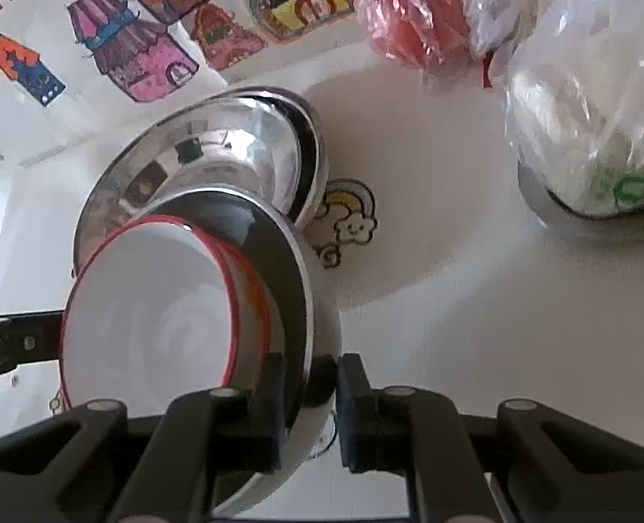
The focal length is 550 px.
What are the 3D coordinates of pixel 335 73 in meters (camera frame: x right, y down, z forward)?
(0.010, -0.125, 0.355)

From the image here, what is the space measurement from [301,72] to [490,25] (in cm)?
15.3

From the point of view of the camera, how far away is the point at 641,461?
67mm

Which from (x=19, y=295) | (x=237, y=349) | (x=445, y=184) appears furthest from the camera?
(x=19, y=295)

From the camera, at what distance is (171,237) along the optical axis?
172 mm

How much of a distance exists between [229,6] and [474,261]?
23.8cm

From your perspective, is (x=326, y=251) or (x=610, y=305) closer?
(x=610, y=305)

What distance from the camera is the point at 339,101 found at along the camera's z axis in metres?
0.34

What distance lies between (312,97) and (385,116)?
0.198 ft

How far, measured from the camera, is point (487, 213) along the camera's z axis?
25.9cm

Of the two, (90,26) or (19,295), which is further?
(19,295)

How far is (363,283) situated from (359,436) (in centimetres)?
17.6

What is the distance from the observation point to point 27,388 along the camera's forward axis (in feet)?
1.12

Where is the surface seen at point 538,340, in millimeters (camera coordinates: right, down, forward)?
(90, 34, 218)

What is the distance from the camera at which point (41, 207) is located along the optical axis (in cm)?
44.5

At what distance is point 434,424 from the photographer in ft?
0.29

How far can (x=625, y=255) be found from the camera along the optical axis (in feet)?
0.71

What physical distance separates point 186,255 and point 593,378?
161mm

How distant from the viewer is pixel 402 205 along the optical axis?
282 mm

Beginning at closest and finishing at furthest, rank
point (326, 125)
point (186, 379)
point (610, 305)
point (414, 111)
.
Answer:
point (186, 379)
point (610, 305)
point (414, 111)
point (326, 125)

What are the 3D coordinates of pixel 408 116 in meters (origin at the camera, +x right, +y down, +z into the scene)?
(0.050, -0.083, 0.310)

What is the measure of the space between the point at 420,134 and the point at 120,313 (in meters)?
0.19

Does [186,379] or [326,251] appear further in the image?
[326,251]
